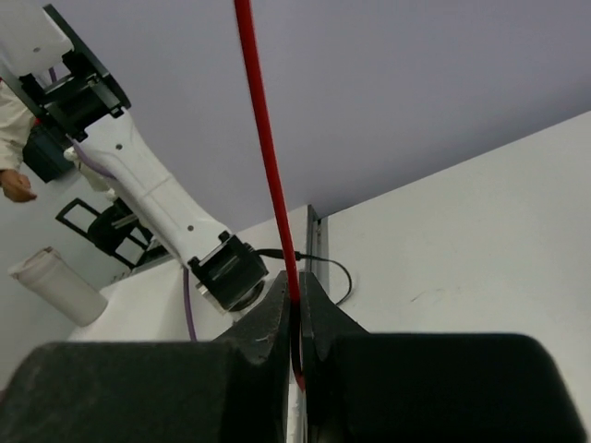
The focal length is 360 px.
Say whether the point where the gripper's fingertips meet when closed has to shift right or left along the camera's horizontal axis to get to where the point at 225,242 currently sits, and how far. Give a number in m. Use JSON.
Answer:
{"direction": "left", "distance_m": 0.085}

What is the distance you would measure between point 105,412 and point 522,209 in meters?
0.541

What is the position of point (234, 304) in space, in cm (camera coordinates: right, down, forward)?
(-7.8, 9.5, 43.1)

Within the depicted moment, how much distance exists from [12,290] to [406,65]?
248.1 cm

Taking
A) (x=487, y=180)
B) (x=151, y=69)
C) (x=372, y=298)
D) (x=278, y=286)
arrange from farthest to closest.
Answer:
(x=151, y=69), (x=487, y=180), (x=372, y=298), (x=278, y=286)

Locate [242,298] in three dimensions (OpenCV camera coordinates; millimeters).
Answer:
(-72, 93, 453)

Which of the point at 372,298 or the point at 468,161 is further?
the point at 468,161

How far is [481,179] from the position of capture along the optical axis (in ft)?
1.839

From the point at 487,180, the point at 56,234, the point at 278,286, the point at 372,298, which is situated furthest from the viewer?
the point at 56,234

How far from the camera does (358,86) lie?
23.67 inches

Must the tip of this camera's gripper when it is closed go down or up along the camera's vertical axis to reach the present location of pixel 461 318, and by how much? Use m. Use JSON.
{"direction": "down", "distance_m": 0.081}

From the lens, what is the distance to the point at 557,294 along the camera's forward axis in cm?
36.5

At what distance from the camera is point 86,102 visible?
389 millimetres

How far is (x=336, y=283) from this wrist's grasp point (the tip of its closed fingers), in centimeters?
39.7

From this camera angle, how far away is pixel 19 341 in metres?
2.013

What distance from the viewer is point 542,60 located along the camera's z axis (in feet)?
1.841

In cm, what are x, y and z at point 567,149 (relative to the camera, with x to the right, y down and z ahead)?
(38.7, -10.7, 51.9)

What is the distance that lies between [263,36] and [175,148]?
263 mm

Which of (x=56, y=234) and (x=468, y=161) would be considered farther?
(x=56, y=234)

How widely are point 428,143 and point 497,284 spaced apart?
1.057 ft

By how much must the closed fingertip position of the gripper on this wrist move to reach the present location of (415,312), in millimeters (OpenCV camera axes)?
(140, 82, 285)

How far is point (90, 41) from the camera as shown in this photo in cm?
58.6

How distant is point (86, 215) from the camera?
2413 millimetres

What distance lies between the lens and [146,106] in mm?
645

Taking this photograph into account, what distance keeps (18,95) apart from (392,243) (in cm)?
49.2

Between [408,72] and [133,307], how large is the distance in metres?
0.711

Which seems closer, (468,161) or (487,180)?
(487,180)
